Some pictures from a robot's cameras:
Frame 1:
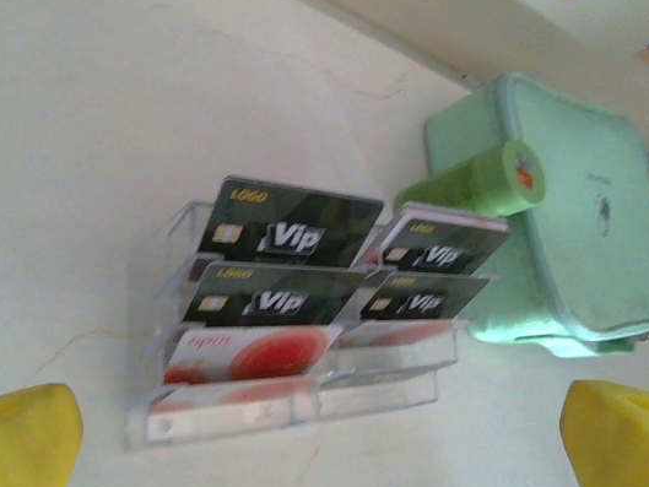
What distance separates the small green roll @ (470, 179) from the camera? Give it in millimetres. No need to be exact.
342 millimeters.
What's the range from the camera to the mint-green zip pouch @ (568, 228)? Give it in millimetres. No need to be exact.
389 millimeters.
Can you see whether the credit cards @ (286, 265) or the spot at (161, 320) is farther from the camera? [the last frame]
The spot at (161, 320).
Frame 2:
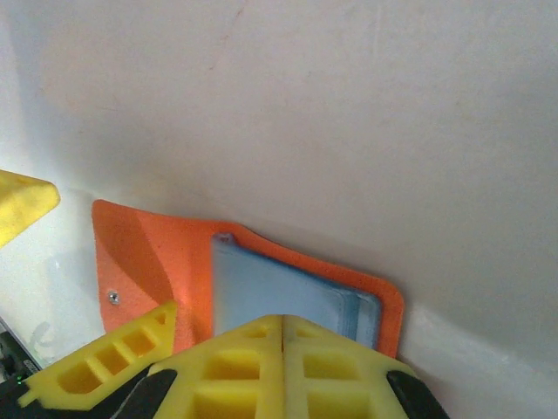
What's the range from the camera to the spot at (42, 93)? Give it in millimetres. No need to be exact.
222 millimeters.
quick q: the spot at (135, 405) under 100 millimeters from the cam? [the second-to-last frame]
No.
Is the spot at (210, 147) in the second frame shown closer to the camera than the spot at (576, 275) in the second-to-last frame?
Yes.
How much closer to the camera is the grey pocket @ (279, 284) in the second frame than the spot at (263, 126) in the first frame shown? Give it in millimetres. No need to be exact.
224 millimeters.
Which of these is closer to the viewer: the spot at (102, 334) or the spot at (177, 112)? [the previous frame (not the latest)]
The spot at (102, 334).
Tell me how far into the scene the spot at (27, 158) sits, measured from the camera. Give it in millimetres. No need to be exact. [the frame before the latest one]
248 millimeters.
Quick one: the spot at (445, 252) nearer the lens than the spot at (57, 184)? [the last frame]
Yes.
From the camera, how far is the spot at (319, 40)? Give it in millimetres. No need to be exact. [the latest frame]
102 millimeters.
